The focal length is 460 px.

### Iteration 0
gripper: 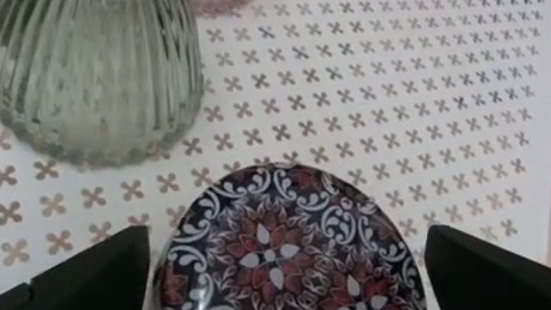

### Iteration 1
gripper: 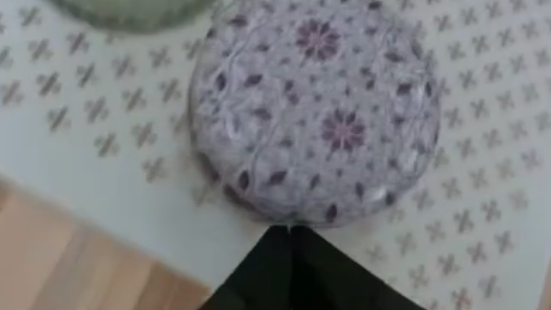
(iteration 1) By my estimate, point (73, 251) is 26.4 cm from the camera.
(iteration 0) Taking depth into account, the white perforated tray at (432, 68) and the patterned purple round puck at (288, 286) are 15.2 cm apart.
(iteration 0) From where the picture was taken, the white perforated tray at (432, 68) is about 21.2 cm away.
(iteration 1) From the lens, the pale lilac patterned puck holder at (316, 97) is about 11.3 cm away.
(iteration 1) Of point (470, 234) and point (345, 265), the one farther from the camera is point (470, 234).
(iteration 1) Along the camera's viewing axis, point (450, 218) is 15.0 cm out.
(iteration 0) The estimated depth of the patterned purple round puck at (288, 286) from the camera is 9.4 cm.
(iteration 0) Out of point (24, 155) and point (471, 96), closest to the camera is point (24, 155).
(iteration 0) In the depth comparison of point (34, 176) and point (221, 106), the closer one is point (34, 176).
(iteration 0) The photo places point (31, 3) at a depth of 11.1 cm.
